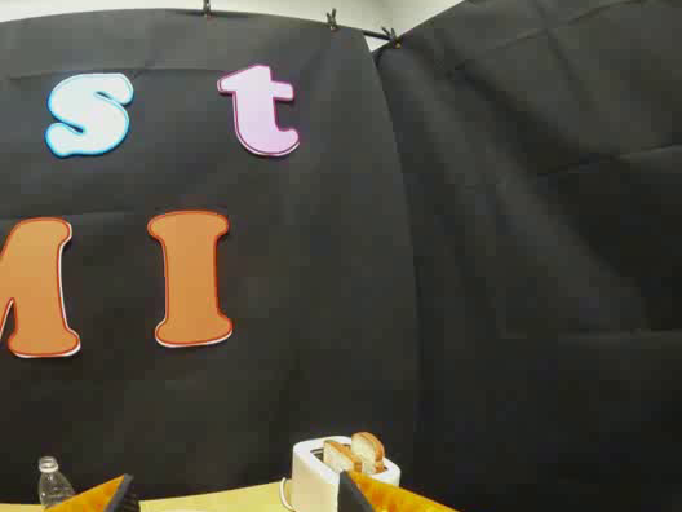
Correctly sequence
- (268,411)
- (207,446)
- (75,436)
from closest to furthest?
(75,436) → (207,446) → (268,411)

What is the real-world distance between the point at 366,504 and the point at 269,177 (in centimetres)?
86.6

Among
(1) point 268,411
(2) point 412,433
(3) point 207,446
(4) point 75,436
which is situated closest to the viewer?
(4) point 75,436

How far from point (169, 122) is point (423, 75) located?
0.696 metres

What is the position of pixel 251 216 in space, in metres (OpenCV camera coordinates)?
(-0.190, -0.098, 0.875)

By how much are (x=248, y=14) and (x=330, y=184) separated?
0.604 m

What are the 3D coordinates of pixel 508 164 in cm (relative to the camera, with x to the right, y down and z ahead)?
(38.6, -23.3, 86.3)

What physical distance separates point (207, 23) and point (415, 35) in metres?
0.589

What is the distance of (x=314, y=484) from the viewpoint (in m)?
0.558

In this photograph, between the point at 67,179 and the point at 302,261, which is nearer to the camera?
the point at 67,179

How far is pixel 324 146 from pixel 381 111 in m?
0.242

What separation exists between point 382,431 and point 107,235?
83.0 centimetres

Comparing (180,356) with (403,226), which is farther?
(403,226)

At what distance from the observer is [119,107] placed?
2.503 feet

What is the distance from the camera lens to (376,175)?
1043 mm

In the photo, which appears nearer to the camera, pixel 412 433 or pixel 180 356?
pixel 180 356

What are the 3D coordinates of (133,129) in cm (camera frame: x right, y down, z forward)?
(-42.4, -32.3, 77.4)

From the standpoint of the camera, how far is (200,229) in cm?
81.5

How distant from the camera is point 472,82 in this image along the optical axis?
0.928m

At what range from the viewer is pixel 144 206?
0.765 metres

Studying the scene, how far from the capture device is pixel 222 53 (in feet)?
2.953

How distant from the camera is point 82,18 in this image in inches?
29.00

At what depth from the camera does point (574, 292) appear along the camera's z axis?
2.390ft
